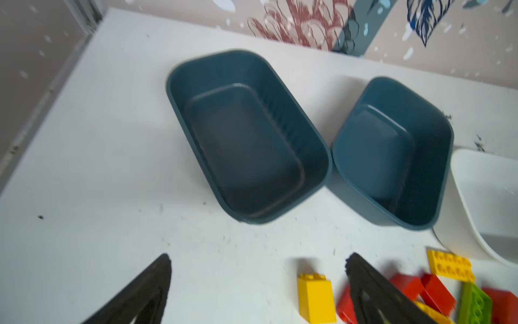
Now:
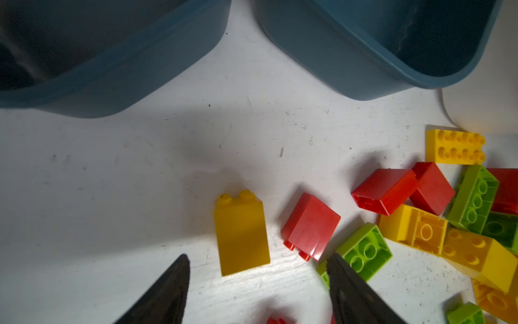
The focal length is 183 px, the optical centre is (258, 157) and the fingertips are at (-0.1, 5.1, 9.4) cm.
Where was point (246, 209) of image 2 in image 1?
[322, 283]
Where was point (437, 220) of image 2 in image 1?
[446, 320]
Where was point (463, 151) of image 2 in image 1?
[456, 269]
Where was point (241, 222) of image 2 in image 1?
[320, 292]
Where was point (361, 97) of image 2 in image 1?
[380, 225]
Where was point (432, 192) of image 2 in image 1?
[436, 297]
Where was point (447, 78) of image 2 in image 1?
[421, 227]
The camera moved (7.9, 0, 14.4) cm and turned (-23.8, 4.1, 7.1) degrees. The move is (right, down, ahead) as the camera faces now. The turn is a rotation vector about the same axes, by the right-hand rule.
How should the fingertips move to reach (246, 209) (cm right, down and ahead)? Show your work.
Same point in image 1: (322, 283)
Lens distortion: small
Without the rotation = (322, 283) rotated by (23.8, -4.1, -7.1) degrees = (307, 184)
Shift in x = 307 − 246 = 61 px
Pixels from centre = 307 − 258 = 49 px
Depth = (focal length × move right − pixels from centre × move ahead) / shift = (183 × 7.9 − 49 × 14.4) / 61 = (1445.7 − 705.6) / 61 = 740.1 / 61 = 12.1 cm
Right of the camera ≈ -0.7 cm
Down from the camera ≈ 3.2 cm
From the fingertips = (right, down, depth) − fingertips = (-0.7, 3.2, 12.1) − (-0.1, 5.1, 9.4) = (-0.6, -1.9, 2.7) cm
Between the fingers? no
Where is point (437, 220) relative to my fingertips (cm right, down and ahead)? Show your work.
Same point in image 1: (446, 320)
Lens distortion: small, but non-square pixels can throw off triangulation
Estimated depth ≈ 16.6 cm
Right of the camera ≈ 16.4 cm
Down from the camera ≈ 5.4 cm
From the fingertips = (right, down, depth) − fingertips = (16.4, 5.4, 16.6) − (-0.1, 5.1, 9.4) = (16.5, 0.3, 7.2) cm
Between the fingers? no
